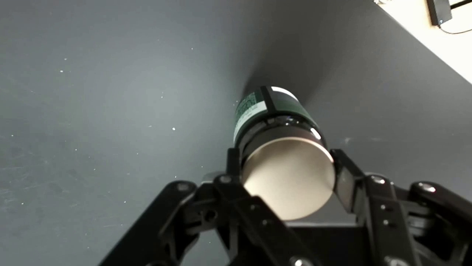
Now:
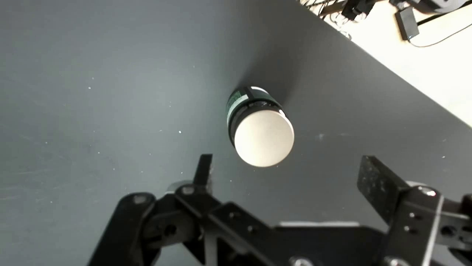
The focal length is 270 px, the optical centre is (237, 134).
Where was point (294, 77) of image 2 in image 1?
[318, 67]
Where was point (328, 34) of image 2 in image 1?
[366, 11]
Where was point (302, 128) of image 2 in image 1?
[326, 131]
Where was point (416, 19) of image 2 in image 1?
[450, 2]
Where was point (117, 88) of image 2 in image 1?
[95, 73]
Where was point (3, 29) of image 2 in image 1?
out of view
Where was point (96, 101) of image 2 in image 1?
[71, 88]
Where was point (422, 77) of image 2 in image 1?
hidden
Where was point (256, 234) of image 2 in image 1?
on the gripper
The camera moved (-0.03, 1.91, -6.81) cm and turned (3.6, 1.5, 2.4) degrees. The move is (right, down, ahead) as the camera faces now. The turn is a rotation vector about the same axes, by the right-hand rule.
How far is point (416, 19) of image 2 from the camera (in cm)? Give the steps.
Match in image 1: (450, 2)
Lens distortion: small
Corrected for the turn = (450, 2) rotated by (-3.6, -1.5, -2.4) degrees = (428, 17)
Parallax in x = 428 − 416 = 12 px
Pixels from centre = 428 − 237 = 191 px
Depth = (focal length × move right − pixels from centre × move ahead) / parallax = (270 × (-0.03) − 191 × (-6.81)) / 12 = (-8.1 − (-1300.71)) / 12 = 1292.61 / 12 = 107.7 cm
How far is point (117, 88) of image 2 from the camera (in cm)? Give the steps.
Match in image 1: (95, 73)
Lens distortion: small
Corrected for the turn = (95, 73) rotated by (-3.6, -1.5, -2.4) degrees = (85, 96)
Parallax in x = 85 − 117 = -32 px
Pixels from centre = 85 − 237 = -152 px
Depth = (focal length × move right − pixels from centre × move ahead) / parallax = (270 × (-0.03) − (-152) × (-6.81)) / (-32) = (-8.1 − 1035.12) / (-32) = -1043.22 / (-32) = 32.6 cm
